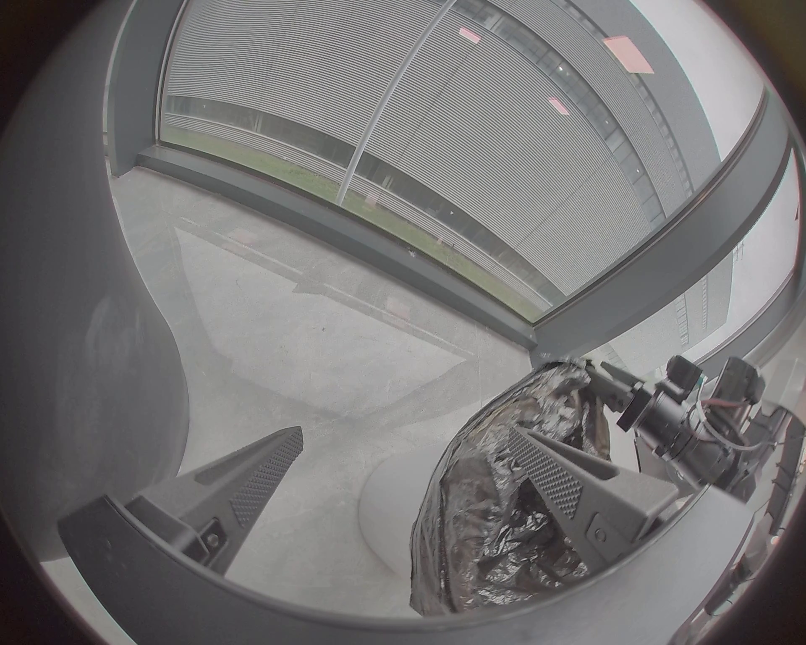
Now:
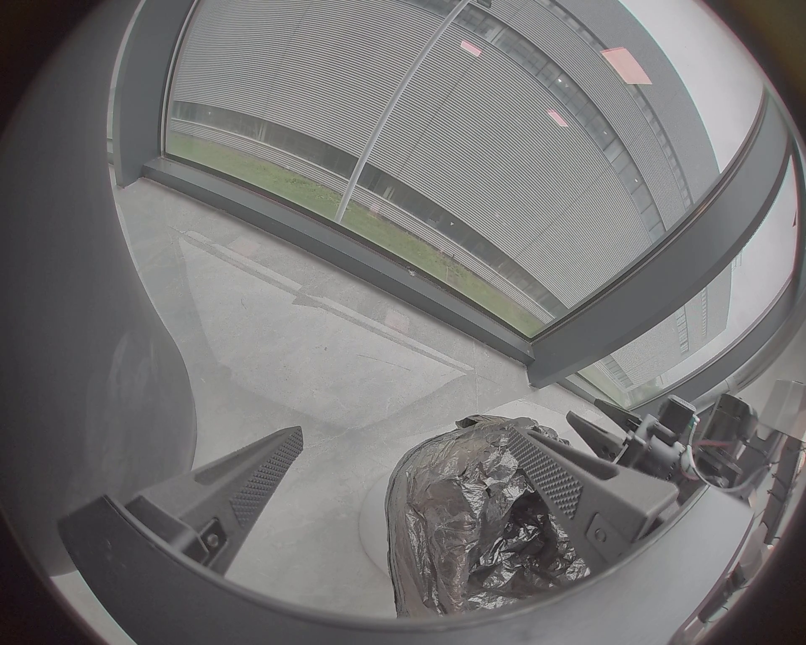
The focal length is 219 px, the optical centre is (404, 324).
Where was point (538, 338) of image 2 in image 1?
[540, 323]
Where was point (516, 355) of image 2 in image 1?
[519, 339]
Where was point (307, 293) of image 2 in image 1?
[304, 274]
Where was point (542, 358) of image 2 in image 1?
[544, 344]
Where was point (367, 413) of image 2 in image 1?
[367, 395]
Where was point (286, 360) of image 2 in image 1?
[282, 340]
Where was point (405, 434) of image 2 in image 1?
[407, 418]
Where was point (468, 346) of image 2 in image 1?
[470, 329]
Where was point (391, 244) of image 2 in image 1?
[391, 224]
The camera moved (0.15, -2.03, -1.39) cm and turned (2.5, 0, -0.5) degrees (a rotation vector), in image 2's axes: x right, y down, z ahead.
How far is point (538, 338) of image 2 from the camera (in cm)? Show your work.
In image 1: (540, 323)
Lens distortion: too large to triangulate
Estimated depth ~ 70.4 cm
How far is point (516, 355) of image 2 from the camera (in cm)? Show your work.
In image 1: (519, 339)
Lens distortion: too large to triangulate
Estimated depth ~ 66.9 cm
